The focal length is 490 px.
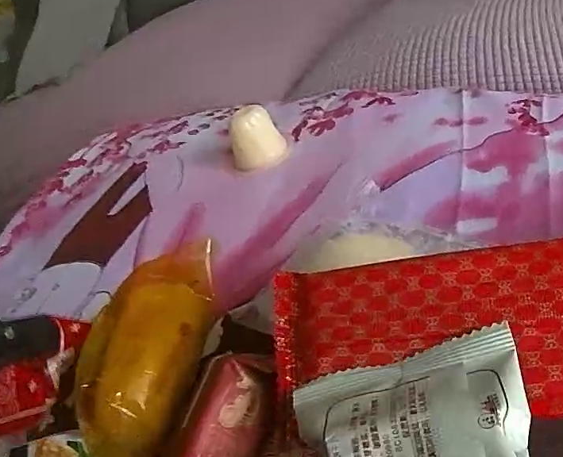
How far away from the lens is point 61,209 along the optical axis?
403mm

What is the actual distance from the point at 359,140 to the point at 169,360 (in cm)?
18.1

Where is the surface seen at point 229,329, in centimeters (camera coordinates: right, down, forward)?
(-2.3, 4.3, 21.0)

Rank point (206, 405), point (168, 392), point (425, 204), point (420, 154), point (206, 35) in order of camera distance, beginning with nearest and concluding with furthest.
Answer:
point (206, 405) < point (168, 392) < point (425, 204) < point (420, 154) < point (206, 35)

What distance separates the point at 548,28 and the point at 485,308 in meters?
0.342

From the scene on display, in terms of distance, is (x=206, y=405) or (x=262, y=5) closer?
(x=206, y=405)

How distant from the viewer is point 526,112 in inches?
10.59

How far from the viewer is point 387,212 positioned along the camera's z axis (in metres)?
0.244

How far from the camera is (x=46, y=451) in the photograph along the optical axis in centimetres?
19.4

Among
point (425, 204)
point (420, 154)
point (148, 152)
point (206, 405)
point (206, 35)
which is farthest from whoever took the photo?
point (206, 35)

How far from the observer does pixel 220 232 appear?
285 millimetres

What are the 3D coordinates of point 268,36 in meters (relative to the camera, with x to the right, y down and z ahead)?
(-0.031, -0.252, 0.612)

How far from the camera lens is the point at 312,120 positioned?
34.8 centimetres

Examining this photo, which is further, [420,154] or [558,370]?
[420,154]

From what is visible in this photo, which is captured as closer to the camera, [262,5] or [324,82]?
[324,82]

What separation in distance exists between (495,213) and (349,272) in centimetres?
10.1

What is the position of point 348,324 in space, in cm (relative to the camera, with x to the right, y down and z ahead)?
(2.0, 2.9, 14.6)

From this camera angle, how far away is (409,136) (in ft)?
0.936

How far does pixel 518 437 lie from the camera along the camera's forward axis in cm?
9.1

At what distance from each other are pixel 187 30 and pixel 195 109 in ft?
1.151

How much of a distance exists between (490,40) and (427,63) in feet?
0.188

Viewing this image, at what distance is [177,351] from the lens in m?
0.190

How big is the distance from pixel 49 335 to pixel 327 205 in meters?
0.157
